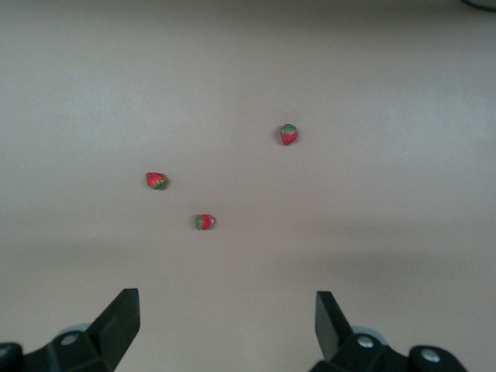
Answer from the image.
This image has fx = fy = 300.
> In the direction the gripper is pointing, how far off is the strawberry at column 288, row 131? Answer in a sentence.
Depth-wise, along the approach, the strawberry at column 288, row 131 lies in front of the fingers by 402 millimetres.
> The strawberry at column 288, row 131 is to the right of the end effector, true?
yes
